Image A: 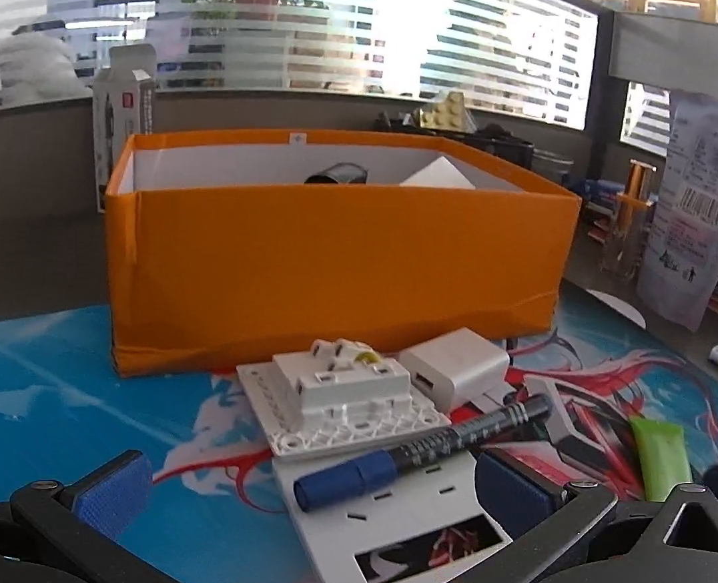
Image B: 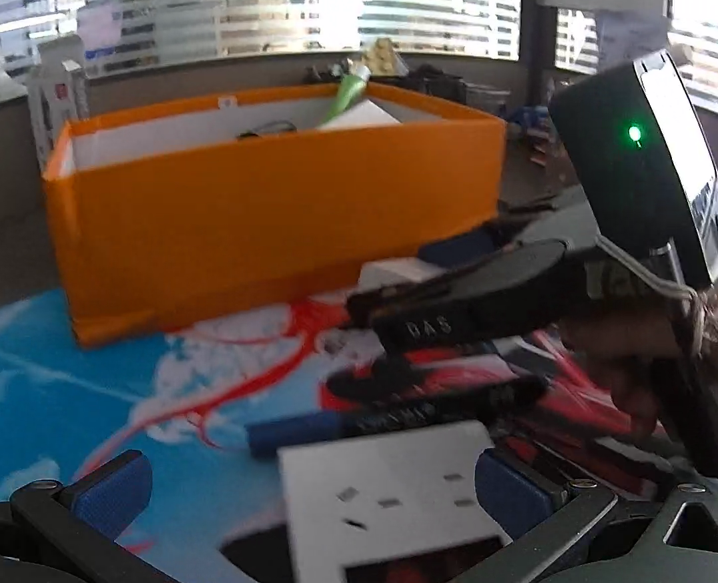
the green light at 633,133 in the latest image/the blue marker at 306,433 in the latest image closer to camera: green light
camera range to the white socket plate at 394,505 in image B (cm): 16.9
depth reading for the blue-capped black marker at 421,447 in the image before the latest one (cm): 20.2
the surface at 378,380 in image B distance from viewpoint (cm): 24.1
